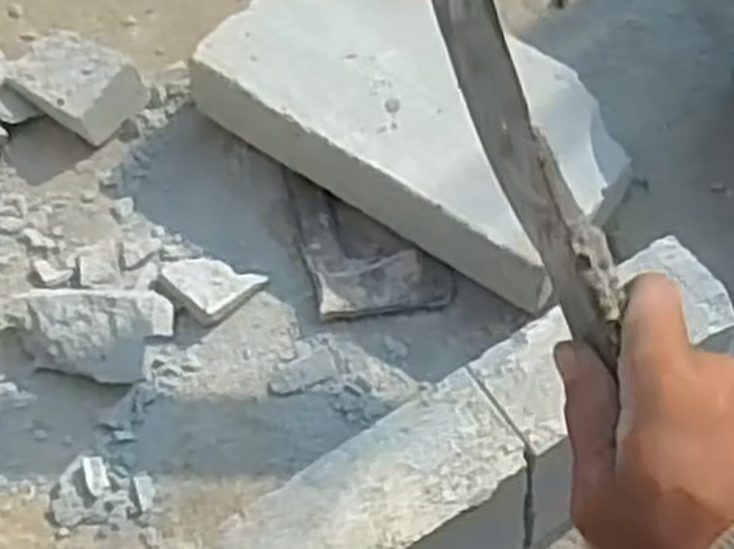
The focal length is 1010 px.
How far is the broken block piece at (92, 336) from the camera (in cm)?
81.6
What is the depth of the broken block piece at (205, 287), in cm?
85.8
